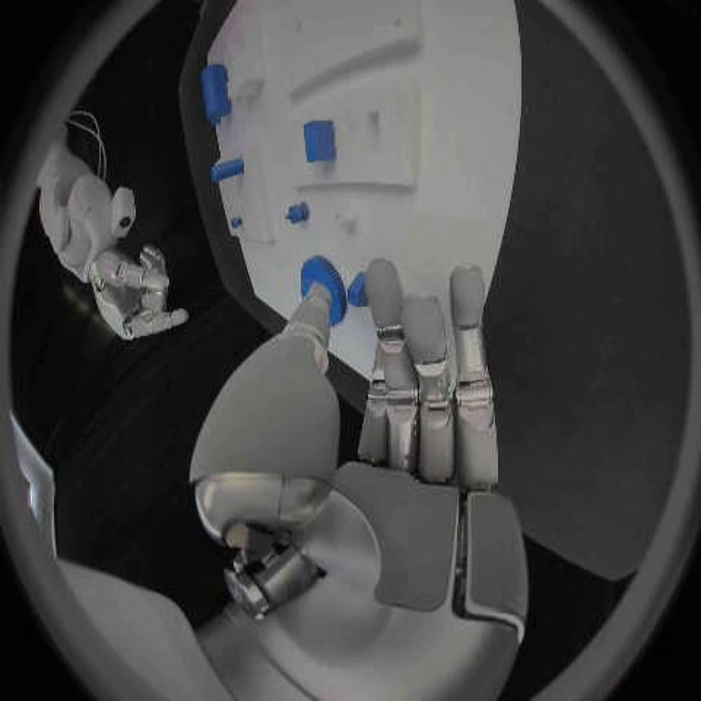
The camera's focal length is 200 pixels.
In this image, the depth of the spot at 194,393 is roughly 73.5 centimetres.
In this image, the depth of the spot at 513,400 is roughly 13.5 centimetres.
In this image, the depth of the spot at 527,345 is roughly 10.8 centimetres.
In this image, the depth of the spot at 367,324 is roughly 20.1 centimetres.
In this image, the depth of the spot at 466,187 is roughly 8.8 centimetres.
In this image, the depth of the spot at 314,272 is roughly 18.6 centimetres.
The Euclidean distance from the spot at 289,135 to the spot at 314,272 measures 10.9 centimetres.
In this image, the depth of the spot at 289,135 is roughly 13.3 centimetres.
